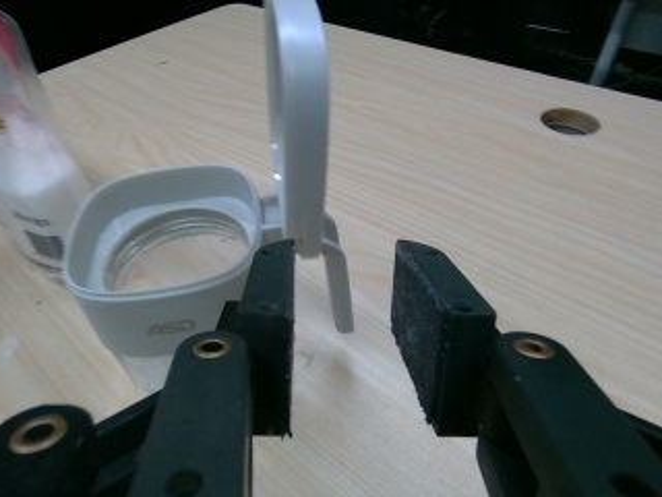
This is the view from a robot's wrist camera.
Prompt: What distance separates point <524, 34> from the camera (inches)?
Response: approximately 72.5 in

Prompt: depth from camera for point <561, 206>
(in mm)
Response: approximately 335 mm

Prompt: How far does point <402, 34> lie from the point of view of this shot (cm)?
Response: approximately 169.2 cm

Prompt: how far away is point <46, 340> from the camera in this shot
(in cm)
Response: approximately 25.6 cm

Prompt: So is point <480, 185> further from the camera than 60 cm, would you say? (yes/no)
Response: no

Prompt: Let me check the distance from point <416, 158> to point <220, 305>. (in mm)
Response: approximately 269 mm

